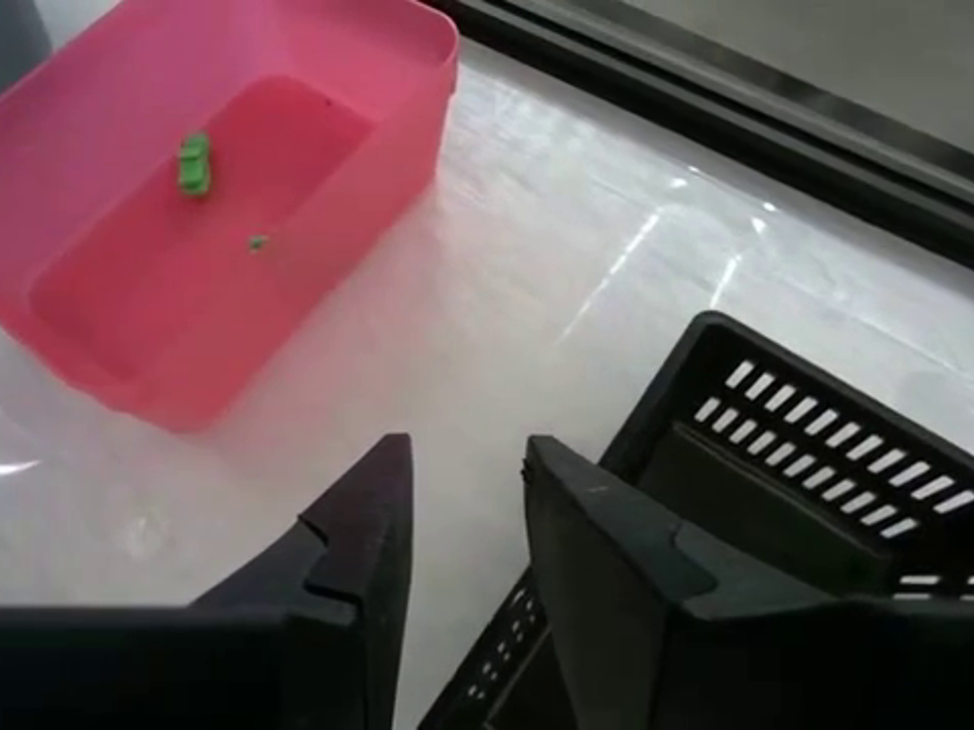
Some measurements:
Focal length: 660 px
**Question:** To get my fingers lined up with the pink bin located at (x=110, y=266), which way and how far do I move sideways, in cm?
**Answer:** Left 14.4 cm

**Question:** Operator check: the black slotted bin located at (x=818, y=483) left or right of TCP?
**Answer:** Right

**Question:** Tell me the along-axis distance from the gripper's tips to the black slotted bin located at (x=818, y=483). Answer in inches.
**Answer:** 3.8 in

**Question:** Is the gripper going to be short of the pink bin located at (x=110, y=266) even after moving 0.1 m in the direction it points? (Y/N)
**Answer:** Y

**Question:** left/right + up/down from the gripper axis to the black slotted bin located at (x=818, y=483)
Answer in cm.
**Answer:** Right 12.3 cm and down 6.1 cm

